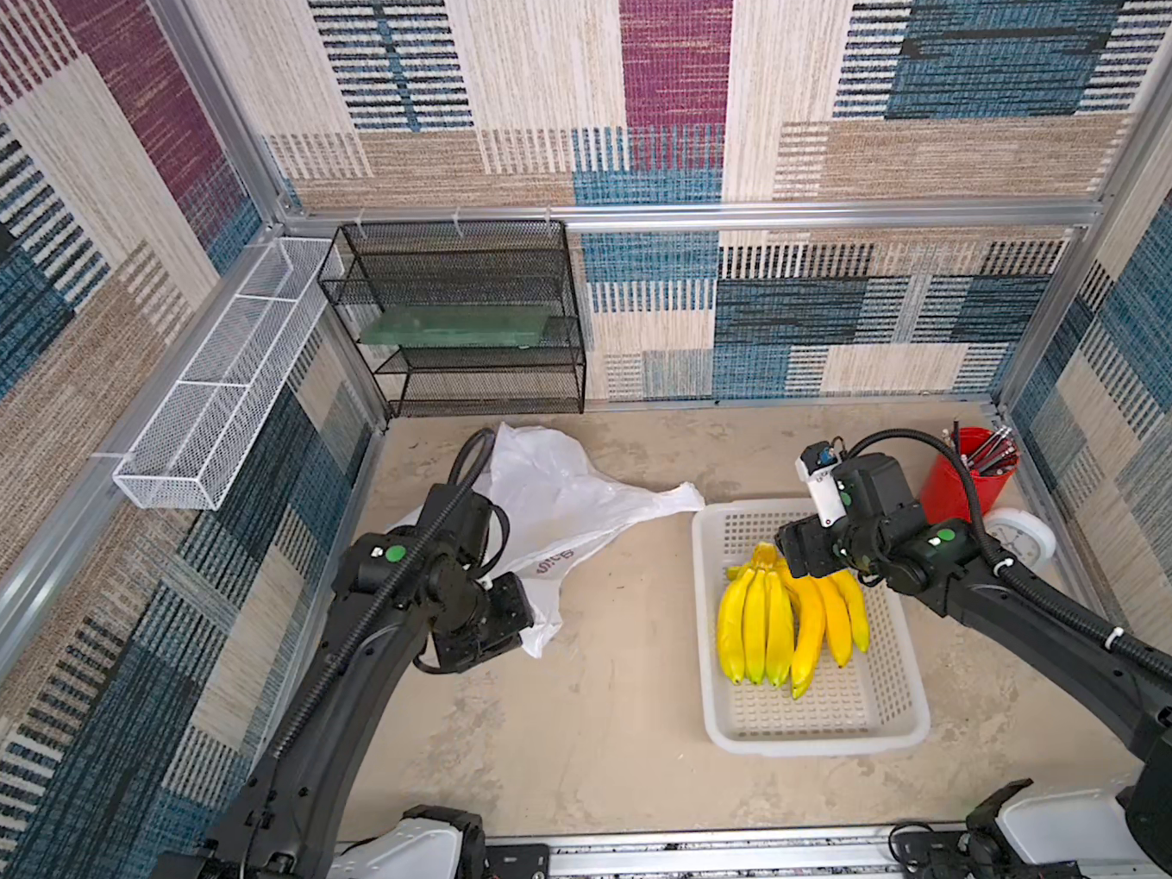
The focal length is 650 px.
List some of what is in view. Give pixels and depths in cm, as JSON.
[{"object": "white wire mesh tray", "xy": [247, 383], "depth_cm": 72.4}, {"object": "black wire mesh shelf", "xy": [479, 317], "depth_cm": 106.0}, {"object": "green board on shelf", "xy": [397, 327], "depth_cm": 100.6}]
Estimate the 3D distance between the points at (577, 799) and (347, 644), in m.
0.459
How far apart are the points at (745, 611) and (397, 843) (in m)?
0.494
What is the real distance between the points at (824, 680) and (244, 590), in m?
0.789
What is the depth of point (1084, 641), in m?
0.487
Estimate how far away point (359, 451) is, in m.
1.211
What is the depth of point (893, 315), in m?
1.137
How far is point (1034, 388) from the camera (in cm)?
118.9
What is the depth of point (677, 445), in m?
1.178
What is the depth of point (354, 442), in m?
1.190
